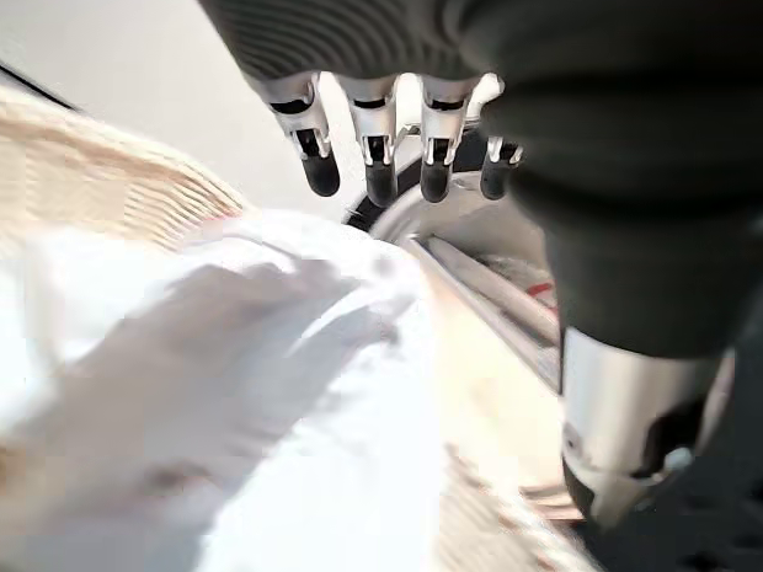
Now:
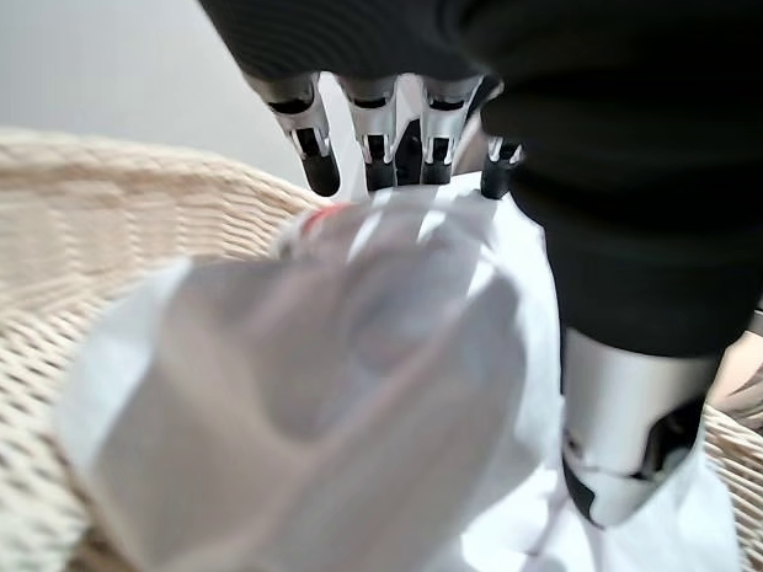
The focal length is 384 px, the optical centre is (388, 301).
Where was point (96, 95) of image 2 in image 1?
[146, 94]
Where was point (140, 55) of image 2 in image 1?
[195, 75]
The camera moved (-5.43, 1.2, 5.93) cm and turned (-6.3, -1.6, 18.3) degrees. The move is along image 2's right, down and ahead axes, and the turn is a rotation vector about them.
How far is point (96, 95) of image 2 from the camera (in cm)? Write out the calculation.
In image 1: (146, 94)
Lens distortion: small
Without the rotation = (146, 94) rotated by (6.3, 1.6, -18.3) degrees = (87, 132)
Shift in y = 132 − 95 = 37 px
Pixels from centre = 132 − 301 = -169 px
Depth = (focal length × move down − pixels from centre × move ahead) ÷ shift = (384 × 1.2 − (-169) × 5.93) ÷ 37 = (460.8 − (-1002.17)) ÷ 37 = 1462.97 ÷ 37 = 39.5 cm
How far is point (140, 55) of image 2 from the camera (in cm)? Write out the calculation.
In image 1: (195, 75)
Lens distortion: small
Without the rotation = (195, 75) rotated by (6.3, 1.6, -18.3) degrees = (126, 96)
Shift in y = 96 − 55 = 41 px
Pixels from centre = 96 − 301 = -205 px
Depth = (focal length × move down − pixels from centre × move ahead) ÷ shift = (384 × 1.2 − (-205) × 5.93) ÷ 41 = (460.8 − (-1215.65)) ÷ 41 = 1676.45 ÷ 41 = 40.9 cm
